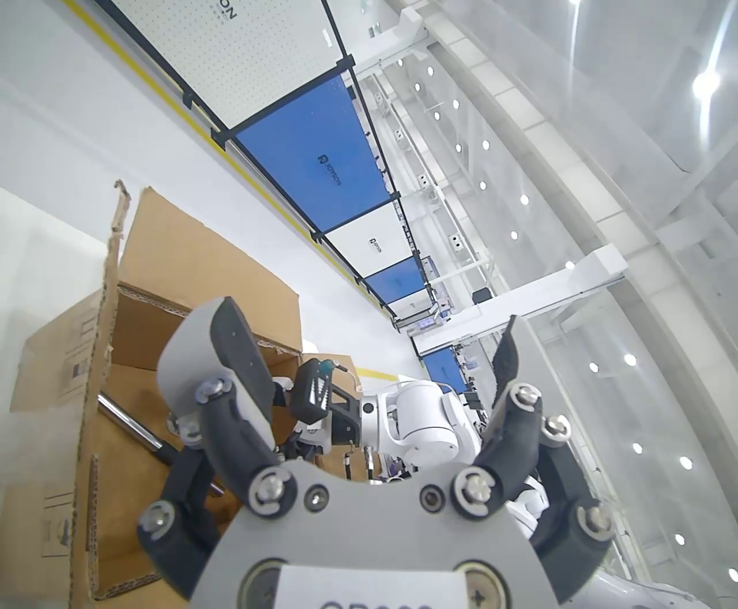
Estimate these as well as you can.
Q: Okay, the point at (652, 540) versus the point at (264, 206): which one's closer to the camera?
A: point at (264, 206)
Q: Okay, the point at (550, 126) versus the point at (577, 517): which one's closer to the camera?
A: point at (577, 517)
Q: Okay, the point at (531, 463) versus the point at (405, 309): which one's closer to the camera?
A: point at (531, 463)
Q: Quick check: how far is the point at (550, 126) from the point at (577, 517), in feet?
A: 23.4
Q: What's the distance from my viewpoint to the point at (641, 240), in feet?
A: 15.1
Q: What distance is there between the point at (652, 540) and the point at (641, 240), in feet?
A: 21.0
